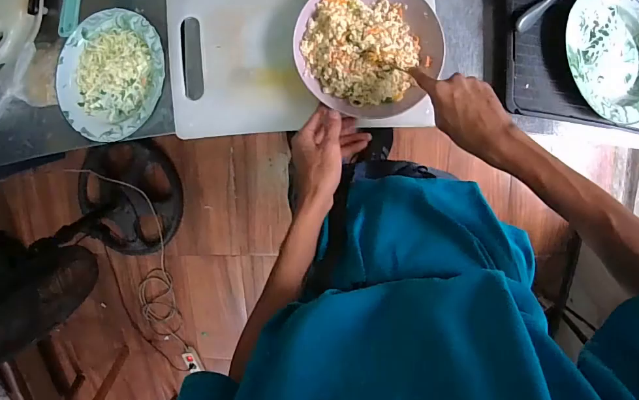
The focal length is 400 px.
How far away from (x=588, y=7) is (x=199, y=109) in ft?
2.04

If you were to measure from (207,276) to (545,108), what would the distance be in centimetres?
133.6

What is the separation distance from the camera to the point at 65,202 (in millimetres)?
1437

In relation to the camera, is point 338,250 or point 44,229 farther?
point 44,229

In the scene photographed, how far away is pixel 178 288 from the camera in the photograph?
1549mm

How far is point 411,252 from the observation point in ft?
1.43

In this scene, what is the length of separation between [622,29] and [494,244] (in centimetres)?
44.0

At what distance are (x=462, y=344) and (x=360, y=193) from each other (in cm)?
30.4

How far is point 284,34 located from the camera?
568 mm

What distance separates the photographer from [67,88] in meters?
0.56

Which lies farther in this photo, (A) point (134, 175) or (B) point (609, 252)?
(A) point (134, 175)

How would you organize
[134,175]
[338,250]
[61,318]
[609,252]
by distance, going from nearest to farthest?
[609,252] → [338,250] → [61,318] → [134,175]

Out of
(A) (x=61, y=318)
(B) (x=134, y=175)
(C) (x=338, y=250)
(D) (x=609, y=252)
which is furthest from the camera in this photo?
(B) (x=134, y=175)

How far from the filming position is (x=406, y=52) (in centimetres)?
51.0

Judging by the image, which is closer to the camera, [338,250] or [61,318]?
[338,250]

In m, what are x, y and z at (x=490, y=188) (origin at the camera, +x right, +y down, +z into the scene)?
(0.609, -0.051, 1.340)

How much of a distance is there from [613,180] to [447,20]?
1347mm

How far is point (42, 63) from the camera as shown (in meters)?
0.53

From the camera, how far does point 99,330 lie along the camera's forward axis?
1.61 metres

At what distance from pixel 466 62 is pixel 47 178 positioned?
1.63 meters

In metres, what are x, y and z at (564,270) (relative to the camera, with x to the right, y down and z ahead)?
(0.981, 0.257, 1.360)

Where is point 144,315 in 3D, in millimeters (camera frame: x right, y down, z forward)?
(-773, 497, 1591)

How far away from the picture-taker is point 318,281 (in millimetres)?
453
